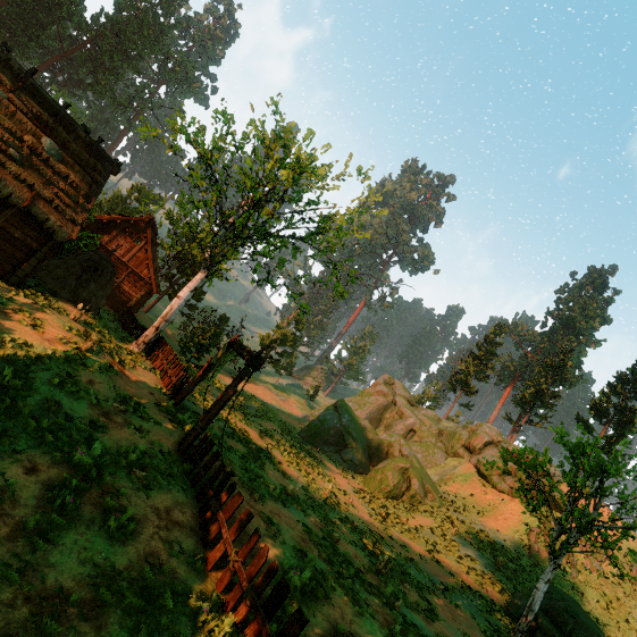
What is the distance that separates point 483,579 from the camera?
19.8 metres

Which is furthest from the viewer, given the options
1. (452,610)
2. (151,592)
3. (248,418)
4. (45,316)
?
(248,418)

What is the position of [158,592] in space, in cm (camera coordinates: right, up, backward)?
(-274, -469, -634)

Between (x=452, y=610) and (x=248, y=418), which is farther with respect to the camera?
(x=248, y=418)

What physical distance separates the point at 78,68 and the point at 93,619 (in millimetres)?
88440

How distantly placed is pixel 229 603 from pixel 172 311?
15.5 m

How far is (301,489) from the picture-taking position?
17443mm

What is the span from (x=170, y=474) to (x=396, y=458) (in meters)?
24.4

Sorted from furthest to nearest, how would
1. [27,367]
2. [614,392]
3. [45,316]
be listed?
1. [614,392]
2. [45,316]
3. [27,367]

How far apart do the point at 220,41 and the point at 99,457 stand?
90291 millimetres

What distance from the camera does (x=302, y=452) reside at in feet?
87.9

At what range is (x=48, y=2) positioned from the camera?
5367 cm

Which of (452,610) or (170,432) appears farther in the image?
(452,610)

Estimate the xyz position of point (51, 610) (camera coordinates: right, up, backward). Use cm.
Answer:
(-384, -420, -534)

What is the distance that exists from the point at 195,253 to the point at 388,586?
1329 inches

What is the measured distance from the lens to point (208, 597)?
22.3 feet

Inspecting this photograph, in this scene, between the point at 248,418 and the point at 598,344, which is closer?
the point at 248,418

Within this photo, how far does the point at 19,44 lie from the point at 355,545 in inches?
3014

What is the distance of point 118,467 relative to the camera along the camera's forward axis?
8914mm

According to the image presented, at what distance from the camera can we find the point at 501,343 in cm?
5058

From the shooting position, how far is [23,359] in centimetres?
1070

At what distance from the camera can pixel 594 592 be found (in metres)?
24.9

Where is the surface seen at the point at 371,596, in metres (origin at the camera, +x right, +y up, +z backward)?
(1.66, -8.60, -11.35)
